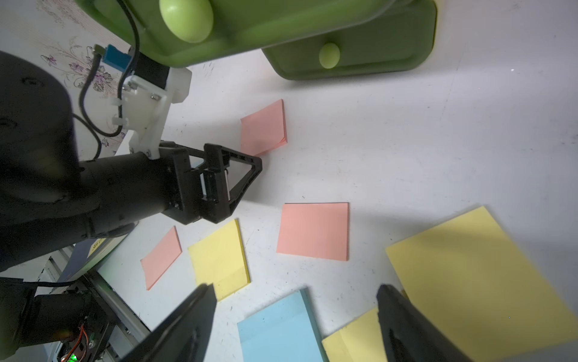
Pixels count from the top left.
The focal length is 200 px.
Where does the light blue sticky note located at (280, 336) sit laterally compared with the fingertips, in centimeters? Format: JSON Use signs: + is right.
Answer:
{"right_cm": -1.1}
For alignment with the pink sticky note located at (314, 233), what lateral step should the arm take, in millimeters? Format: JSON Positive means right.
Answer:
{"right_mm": 23}
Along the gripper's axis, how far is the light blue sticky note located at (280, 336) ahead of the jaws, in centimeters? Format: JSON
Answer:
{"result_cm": 4.2}
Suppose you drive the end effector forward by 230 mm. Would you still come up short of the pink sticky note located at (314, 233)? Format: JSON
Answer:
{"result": false}
